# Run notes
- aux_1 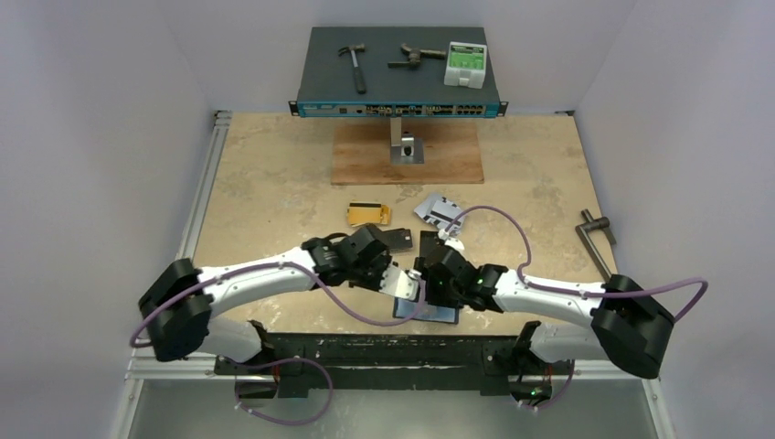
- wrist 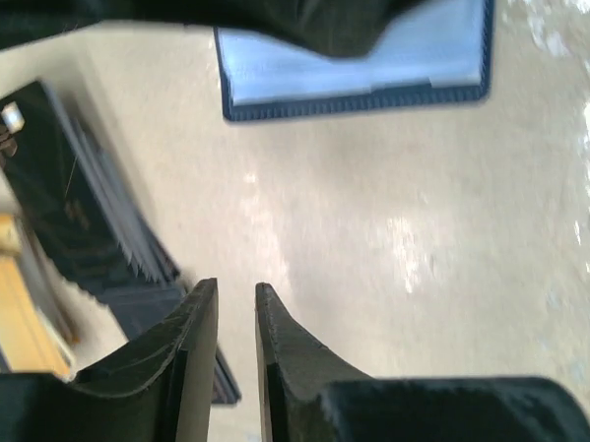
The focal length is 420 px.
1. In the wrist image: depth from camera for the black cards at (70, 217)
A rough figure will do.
The black cards at (70, 217) sits about 20 cm away.
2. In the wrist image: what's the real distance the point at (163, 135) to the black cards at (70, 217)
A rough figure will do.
About 6 cm apart.
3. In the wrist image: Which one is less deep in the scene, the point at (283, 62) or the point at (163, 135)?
The point at (283, 62) is closer.
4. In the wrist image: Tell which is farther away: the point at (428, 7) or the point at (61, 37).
The point at (61, 37) sits farther back.
